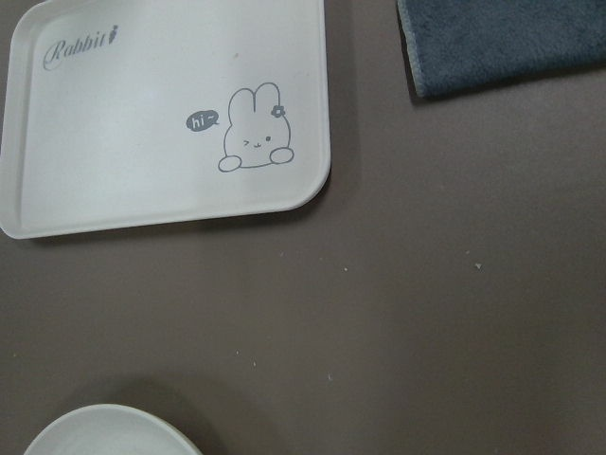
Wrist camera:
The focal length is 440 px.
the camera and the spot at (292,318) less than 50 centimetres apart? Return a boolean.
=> True
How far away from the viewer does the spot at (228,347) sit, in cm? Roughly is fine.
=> 30
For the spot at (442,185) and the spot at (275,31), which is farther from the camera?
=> spot at (275,31)
